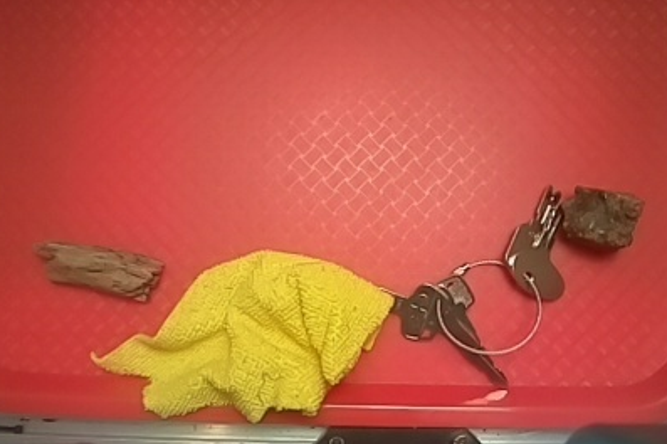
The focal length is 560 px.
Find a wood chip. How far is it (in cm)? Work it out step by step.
Location: (99, 271)
Edges: (92, 290), (102, 247)
Apparent span = √((102 - 92)² + (290 - 247)²) = 44 px
Actual span ≈ 2.2 cm
Depth = focal length × actual span / apparent span = 560 × 2.2 / 44 = 28.0 cm
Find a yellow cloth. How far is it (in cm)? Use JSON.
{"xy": [259, 335], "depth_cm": 26.3}
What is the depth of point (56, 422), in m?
0.28
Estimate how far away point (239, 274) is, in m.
0.27
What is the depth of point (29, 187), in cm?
29.4
